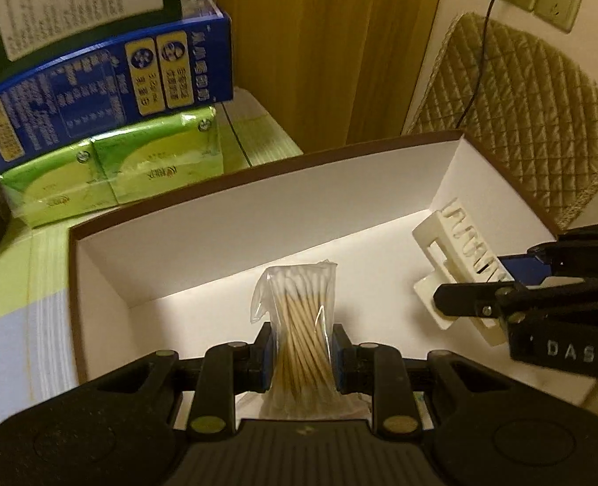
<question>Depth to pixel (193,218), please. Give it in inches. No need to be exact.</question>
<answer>9 in</answer>
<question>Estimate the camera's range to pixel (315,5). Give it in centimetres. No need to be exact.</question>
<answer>45 cm</answer>
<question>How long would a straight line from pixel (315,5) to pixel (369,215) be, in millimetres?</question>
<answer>401 mm</answer>
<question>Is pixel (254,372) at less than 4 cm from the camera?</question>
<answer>no</answer>
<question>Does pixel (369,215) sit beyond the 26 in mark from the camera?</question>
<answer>no</answer>
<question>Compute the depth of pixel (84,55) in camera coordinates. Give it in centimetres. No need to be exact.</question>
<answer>20 cm</answer>
